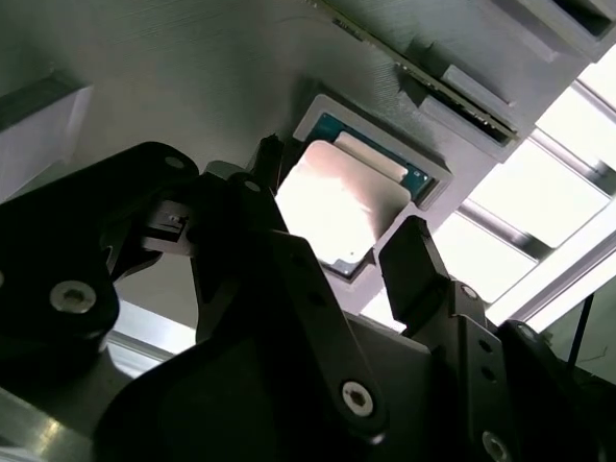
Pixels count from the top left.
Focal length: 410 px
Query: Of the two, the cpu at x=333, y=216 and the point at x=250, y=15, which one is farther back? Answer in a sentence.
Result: Ranking the cpu at x=333, y=216 and the point at x=250, y=15 by depth, the farther comes out as the cpu at x=333, y=216.
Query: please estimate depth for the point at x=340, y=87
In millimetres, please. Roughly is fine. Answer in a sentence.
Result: Along the camera's viewing axis, the point at x=340, y=87 is 141mm out.
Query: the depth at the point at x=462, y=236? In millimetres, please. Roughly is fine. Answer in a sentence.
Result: Looking through the camera, the point at x=462, y=236 is about 186mm away.
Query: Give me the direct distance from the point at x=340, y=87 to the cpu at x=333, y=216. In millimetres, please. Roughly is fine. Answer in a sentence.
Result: The 3D distance between the point at x=340, y=87 and the cpu at x=333, y=216 comes to 46mm.
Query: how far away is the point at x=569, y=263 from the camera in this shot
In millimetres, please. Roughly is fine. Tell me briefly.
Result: The scene depth at the point at x=569, y=263 is 192mm.
